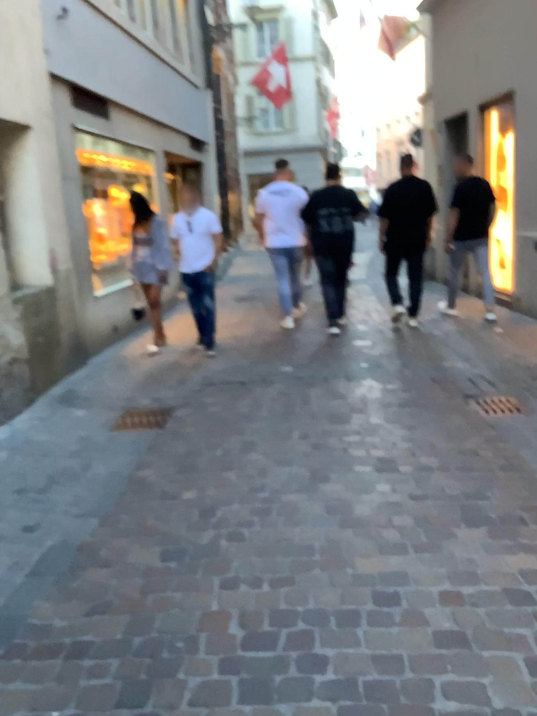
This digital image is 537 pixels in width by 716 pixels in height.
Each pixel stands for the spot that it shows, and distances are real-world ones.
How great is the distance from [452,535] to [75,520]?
1672 mm

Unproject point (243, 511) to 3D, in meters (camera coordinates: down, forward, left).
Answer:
(0.69, 2.99, 0.11)

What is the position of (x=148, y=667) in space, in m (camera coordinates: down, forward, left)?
(0.92, 1.99, 0.36)

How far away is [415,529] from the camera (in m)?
2.74

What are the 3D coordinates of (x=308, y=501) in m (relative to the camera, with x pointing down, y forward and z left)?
(0.66, 3.05, -0.18)

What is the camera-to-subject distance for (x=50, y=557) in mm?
2739

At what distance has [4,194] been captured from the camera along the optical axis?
4.51 m

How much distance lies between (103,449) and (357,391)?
1.70 meters

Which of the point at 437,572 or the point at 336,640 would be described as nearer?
the point at 336,640

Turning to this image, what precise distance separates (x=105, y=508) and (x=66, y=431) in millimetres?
1251

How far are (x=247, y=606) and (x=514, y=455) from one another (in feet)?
6.74

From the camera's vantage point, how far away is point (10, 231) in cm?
463

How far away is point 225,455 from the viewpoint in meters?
3.66

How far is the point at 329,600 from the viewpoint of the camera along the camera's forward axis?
2275mm

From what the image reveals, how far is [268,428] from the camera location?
4.03 meters

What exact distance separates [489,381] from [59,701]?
3.51 meters

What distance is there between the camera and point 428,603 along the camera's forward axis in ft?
7.30

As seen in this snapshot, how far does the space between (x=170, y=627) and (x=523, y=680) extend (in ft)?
3.54

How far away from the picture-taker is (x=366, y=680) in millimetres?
1859
